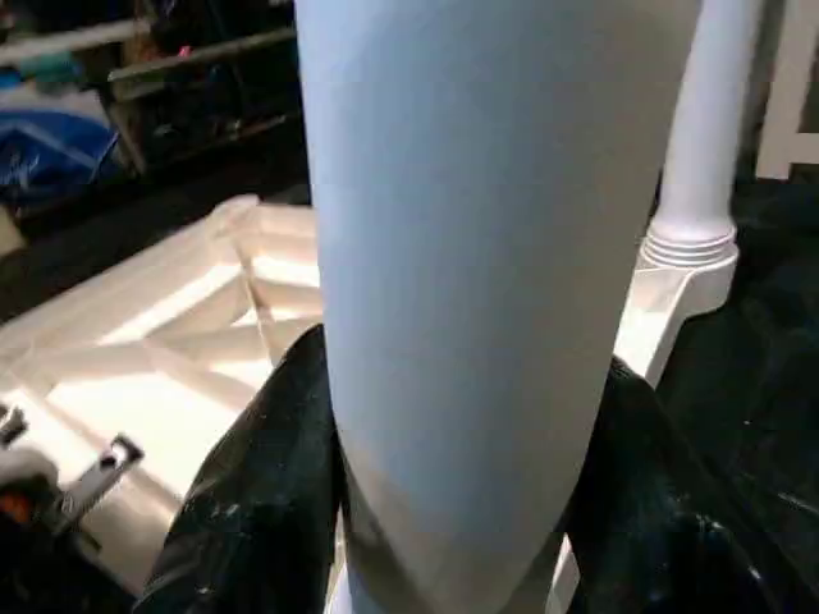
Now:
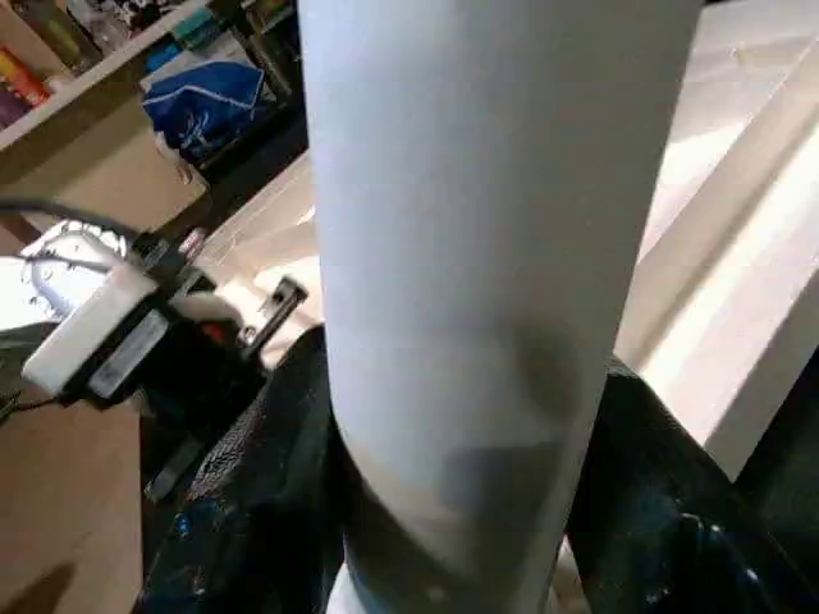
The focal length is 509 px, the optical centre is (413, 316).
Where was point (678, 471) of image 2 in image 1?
on the gripper
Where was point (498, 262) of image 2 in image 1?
out of view
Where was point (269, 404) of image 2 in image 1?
on the gripper
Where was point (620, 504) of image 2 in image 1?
on the gripper
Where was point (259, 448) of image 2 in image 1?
on the gripper
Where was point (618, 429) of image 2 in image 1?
on the gripper
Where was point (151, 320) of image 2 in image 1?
out of view
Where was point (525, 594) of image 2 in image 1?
on the gripper
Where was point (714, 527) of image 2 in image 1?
on the gripper
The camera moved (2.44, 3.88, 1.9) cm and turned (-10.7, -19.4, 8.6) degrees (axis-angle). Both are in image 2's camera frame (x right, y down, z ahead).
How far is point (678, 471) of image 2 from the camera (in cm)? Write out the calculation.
Same point in image 1: it moves with the camera, so can't triangulate
Depth by eye ≈ 6.0 cm
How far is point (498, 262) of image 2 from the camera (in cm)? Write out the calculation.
Same point in image 1: out of view, so can't triangulate
Depth by eye ≈ 4.9 cm
